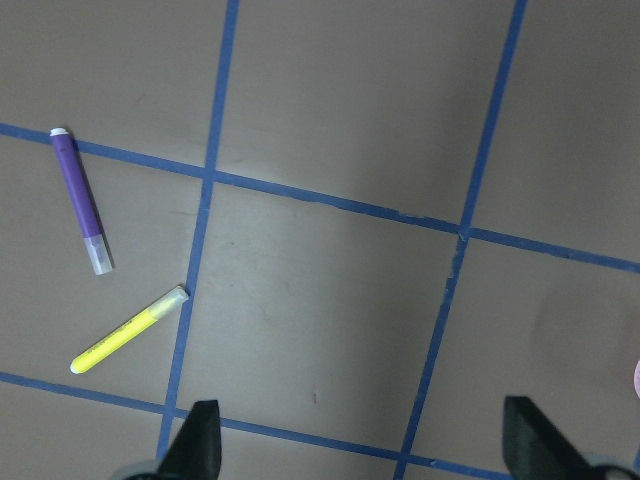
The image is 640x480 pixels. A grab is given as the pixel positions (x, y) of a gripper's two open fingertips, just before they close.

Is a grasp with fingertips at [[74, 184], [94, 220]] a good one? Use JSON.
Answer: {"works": false, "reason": "too_narrow"}

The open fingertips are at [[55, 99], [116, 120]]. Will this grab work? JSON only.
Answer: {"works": false, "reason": "misses"}

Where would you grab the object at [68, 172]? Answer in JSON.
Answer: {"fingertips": [[65, 206], [103, 198]]}

